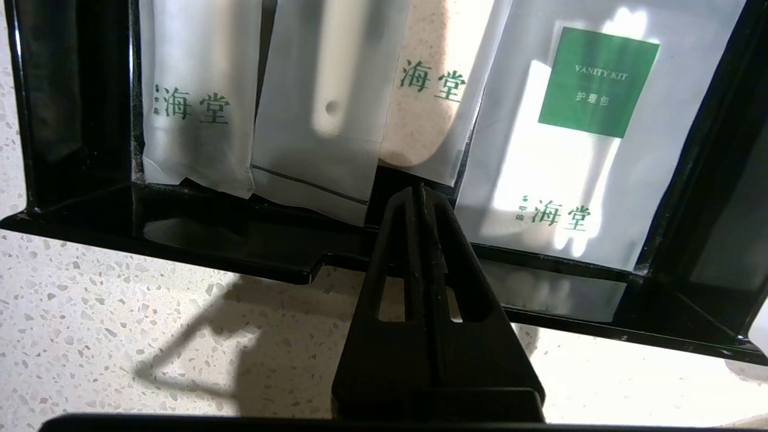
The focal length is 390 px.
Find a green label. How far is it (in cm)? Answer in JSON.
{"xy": [603, 62], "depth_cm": 11.7}
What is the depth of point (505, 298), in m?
0.110
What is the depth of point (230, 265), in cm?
10.1
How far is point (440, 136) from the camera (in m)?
0.129
